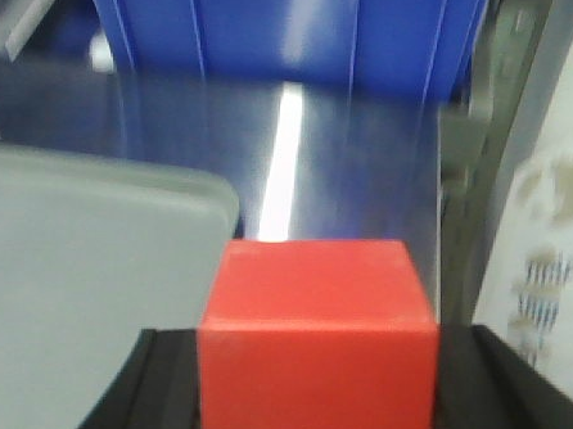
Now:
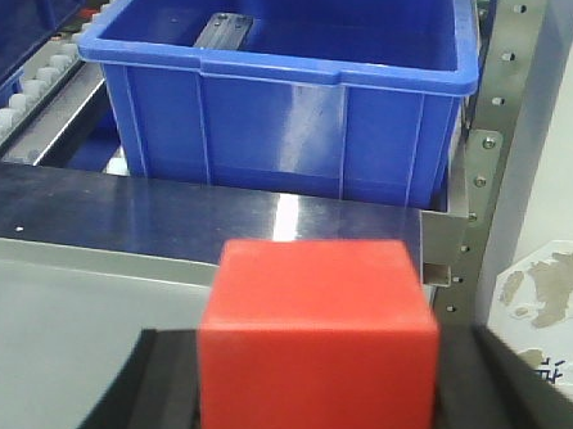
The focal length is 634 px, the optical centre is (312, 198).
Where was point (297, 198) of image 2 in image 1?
[301, 100]
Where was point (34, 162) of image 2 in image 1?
[8, 48]
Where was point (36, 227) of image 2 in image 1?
[16, 128]
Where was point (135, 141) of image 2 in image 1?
[118, 26]
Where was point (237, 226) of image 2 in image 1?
[235, 131]
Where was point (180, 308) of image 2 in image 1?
[171, 223]
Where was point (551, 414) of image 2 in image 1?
on the gripper
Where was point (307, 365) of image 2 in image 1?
moved
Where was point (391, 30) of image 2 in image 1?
out of view
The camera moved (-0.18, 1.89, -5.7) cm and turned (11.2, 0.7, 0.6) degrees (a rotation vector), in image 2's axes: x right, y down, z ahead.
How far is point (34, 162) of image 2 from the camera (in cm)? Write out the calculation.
Same point in image 1: (8, 48)
Lens distortion: small
With the camera's turn undone = (8, 48) rotated by (-11.2, -0.7, -0.6) degrees = (6, 177)
Parallax in x = 6 - 34 = -28 px
Pixels from centre = 6 - 312 = -306 px
Depth = (focal length · move right - pixels from centre · move ahead) / parallax = (634 · (-0.18) - (-306) · (-5.7)) / (-28) = (-114.12 - 1744.2) / (-28) = -1858.32 / (-28) = 66.4 cm
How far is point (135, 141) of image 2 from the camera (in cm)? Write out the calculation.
Same point in image 1: (118, 26)
Lens distortion: small
With the camera's turn undone = (118, 26) rotated by (-11.2, -0.7, -0.6) degrees = (115, 156)
Parallax in x = 115 - 135 = -20 px
Pixels from centre = 115 - 312 = -197 px
Depth = (focal length · move right - pixels from centre · move ahead) / parallax = (634 · (-0.18) - (-197) · (-5.7)) / (-20) = (-114.12 - 1122.9) / (-20) = -1237.02 / (-20) = 61.9 cm
